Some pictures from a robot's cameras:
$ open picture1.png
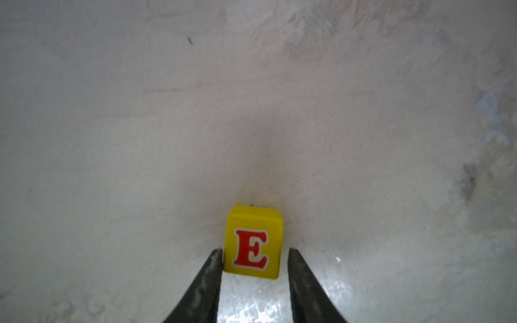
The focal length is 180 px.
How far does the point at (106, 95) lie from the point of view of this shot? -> Estimated at 11.6 centimetres.
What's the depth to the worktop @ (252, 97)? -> That's 11.1 centimetres.
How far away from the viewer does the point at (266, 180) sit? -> The depth is 11.1 centimetres.
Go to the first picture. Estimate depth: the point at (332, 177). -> The depth is 10.9 centimetres.
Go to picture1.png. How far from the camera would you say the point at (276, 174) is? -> It's roughly 11.0 centimetres from the lens.
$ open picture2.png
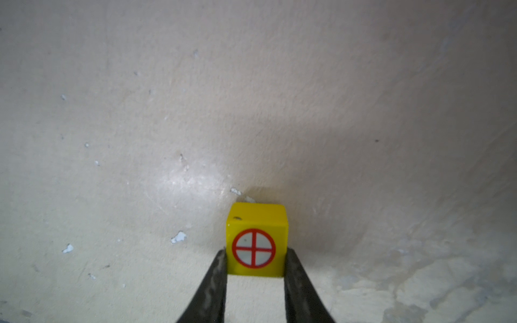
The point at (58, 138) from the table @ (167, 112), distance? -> The distance is about 7.0 centimetres.
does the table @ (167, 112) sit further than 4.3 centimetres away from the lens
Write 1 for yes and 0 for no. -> 1
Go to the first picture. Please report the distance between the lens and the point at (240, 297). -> Somewhere near 11.2 centimetres.
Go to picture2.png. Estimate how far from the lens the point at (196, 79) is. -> Looks like 9.2 centimetres.
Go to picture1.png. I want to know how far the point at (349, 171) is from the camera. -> About 10.8 centimetres.
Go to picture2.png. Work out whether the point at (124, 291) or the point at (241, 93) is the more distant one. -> The point at (124, 291), I'd say.
